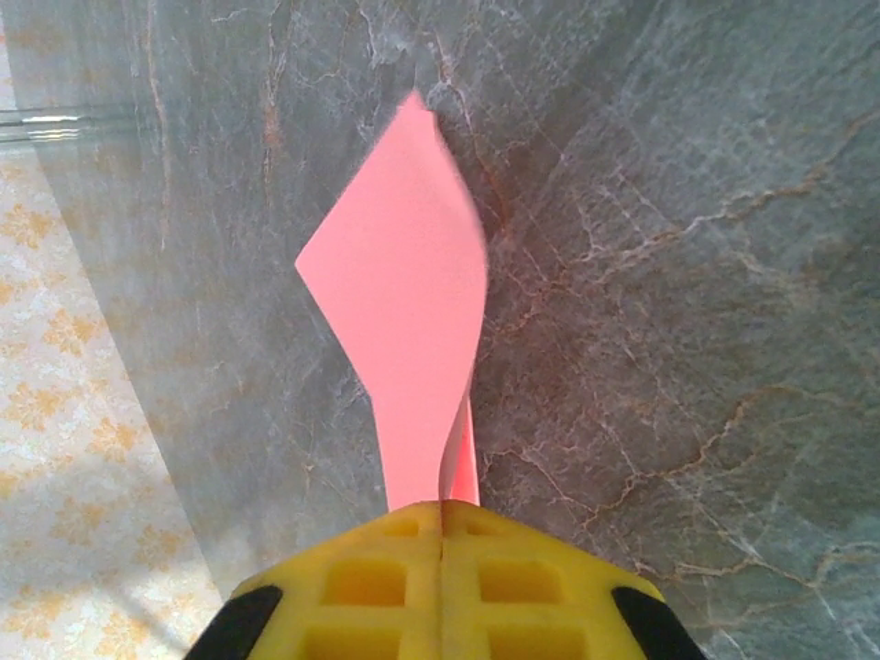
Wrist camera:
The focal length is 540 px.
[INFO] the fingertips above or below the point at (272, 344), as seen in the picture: below
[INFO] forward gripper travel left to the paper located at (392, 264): 68 mm
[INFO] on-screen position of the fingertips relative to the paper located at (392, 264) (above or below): below
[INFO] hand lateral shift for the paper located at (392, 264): 15 mm left
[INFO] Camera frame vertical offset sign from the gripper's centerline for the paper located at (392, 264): up
